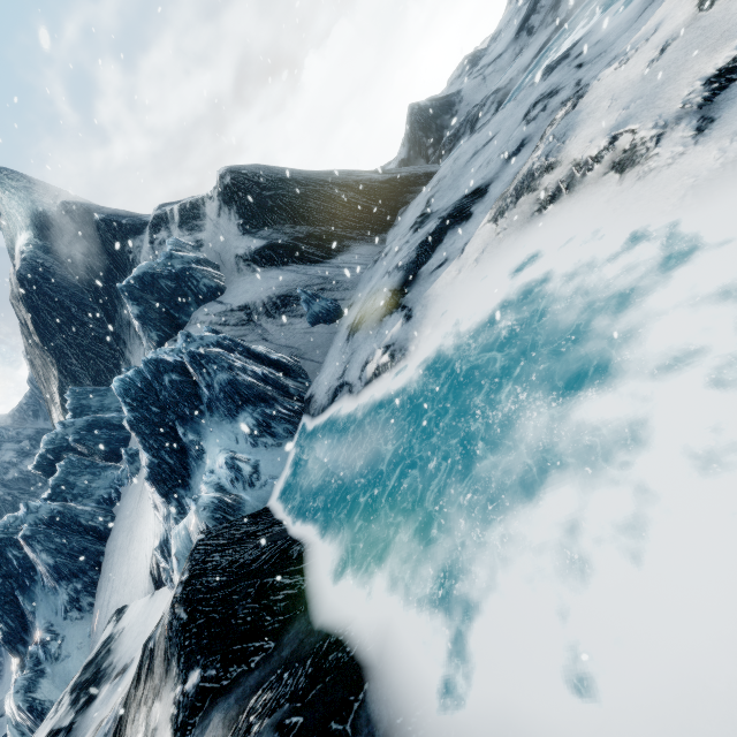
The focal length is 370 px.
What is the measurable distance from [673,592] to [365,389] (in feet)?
22.4

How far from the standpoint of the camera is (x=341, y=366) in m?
11.2

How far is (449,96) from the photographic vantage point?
29719 millimetres

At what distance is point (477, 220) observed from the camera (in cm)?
911

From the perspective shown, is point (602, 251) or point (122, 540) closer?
point (602, 251)

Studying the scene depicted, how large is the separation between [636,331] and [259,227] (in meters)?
21.7

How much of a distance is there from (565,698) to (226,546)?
6.52 meters

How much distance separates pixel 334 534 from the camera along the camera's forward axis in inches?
242

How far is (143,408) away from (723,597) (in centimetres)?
1621

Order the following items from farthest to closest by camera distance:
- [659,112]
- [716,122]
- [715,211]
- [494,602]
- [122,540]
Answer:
[122,540] > [659,112] > [716,122] > [715,211] > [494,602]

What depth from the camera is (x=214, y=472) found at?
1148 cm

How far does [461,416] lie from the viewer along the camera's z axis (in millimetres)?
5469

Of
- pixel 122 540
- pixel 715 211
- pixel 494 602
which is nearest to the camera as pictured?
pixel 494 602

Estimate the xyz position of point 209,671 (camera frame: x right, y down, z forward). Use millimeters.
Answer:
(-2096, 3989, 4844)

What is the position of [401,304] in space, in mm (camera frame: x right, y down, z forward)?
(879, -1711, 9867)

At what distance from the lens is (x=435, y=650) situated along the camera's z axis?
3.39 meters

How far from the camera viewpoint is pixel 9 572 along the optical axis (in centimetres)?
1892

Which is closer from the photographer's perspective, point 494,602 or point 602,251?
point 494,602

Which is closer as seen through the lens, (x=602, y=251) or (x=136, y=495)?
(x=602, y=251)

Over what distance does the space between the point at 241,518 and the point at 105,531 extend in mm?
16128

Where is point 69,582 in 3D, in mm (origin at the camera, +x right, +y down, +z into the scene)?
(-14318, 10235, 17656)

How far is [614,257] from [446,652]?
476 centimetres

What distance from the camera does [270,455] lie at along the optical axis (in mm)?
11172
